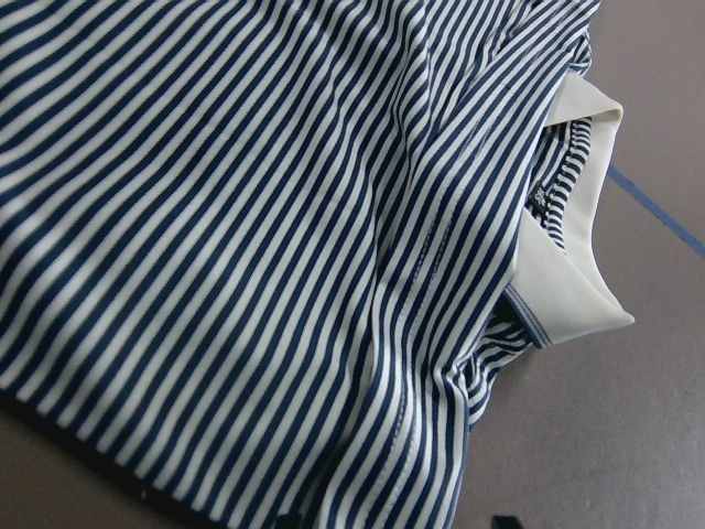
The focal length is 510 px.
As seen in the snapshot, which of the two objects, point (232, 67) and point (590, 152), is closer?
point (232, 67)

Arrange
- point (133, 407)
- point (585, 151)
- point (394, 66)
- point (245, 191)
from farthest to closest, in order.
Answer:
point (585, 151), point (394, 66), point (245, 191), point (133, 407)

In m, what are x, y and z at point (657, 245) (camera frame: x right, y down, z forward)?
(0.184, -0.011, 0.309)

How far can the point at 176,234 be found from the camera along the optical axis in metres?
0.172

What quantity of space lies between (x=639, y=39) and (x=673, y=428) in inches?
11.81

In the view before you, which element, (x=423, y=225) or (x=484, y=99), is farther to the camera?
(x=484, y=99)

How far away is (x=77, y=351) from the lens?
0.145 metres

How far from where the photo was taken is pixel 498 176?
22.2cm

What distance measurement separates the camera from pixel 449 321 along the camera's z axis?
0.650 ft

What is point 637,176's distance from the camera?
326 mm

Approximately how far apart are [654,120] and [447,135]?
22.0 centimetres

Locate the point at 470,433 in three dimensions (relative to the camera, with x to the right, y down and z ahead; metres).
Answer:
(0.047, 0.069, 0.205)

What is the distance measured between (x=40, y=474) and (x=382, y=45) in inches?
8.56

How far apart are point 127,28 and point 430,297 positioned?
155 millimetres

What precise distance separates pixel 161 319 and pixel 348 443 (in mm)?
73

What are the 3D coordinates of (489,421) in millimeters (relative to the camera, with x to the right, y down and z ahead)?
(56, 66, 211)

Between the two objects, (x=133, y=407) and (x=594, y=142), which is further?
(x=594, y=142)

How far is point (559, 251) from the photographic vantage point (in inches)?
8.52

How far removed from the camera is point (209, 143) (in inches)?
7.57

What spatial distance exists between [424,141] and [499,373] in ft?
0.351

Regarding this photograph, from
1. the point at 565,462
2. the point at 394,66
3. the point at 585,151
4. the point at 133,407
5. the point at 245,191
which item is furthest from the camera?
the point at 585,151

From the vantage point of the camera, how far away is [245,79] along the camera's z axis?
208mm

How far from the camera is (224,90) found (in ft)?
0.662
